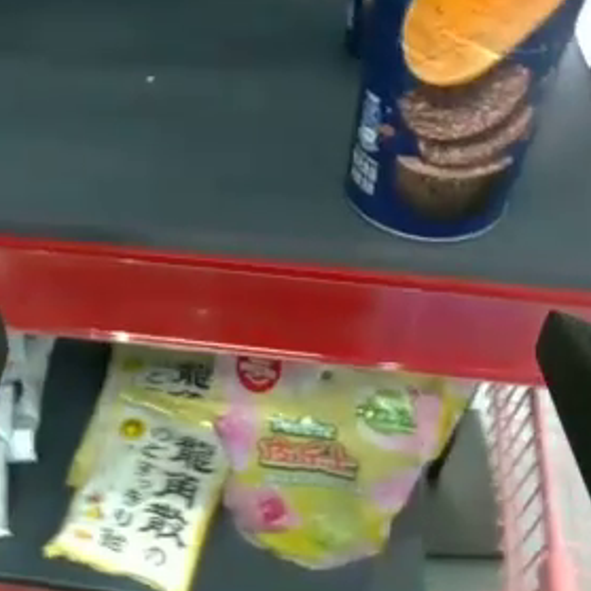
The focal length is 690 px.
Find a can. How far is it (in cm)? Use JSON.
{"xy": [464, 30], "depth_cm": 20.9}
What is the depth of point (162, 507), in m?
0.63
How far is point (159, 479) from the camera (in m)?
0.64
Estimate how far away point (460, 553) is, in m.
1.16
